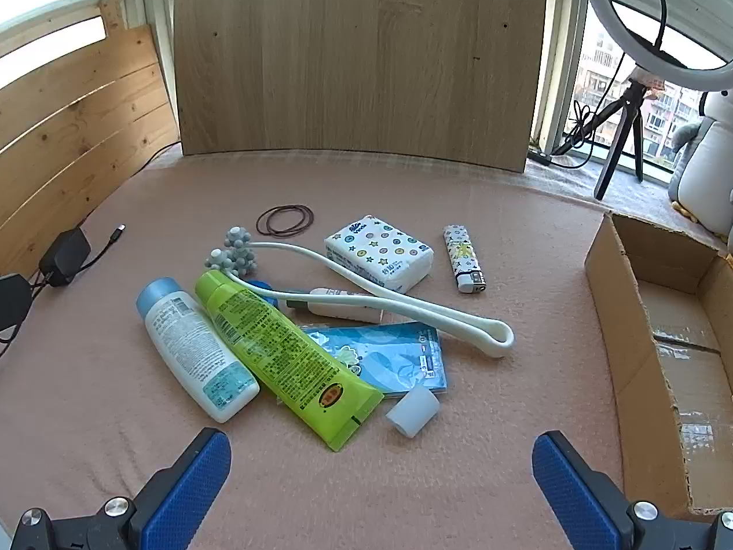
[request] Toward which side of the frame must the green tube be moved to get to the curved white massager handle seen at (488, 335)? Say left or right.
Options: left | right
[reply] right
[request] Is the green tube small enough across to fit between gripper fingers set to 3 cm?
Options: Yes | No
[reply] No
